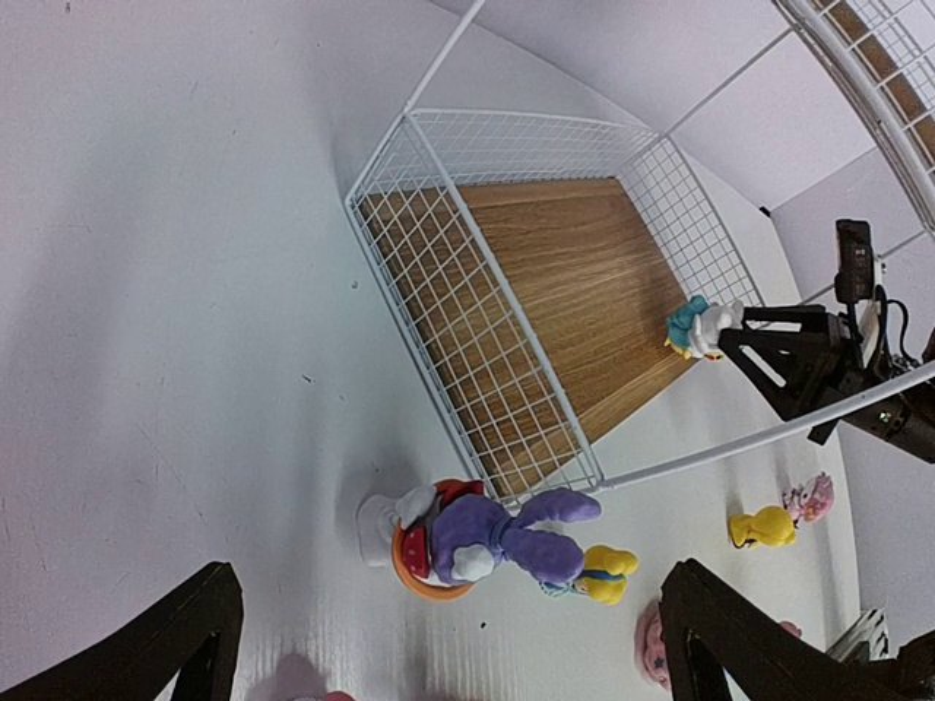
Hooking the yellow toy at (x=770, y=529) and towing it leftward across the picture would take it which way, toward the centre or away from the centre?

Toward the centre

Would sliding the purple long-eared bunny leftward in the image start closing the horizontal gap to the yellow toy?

No

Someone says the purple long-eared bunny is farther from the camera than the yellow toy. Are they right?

No

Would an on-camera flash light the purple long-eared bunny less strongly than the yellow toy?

No

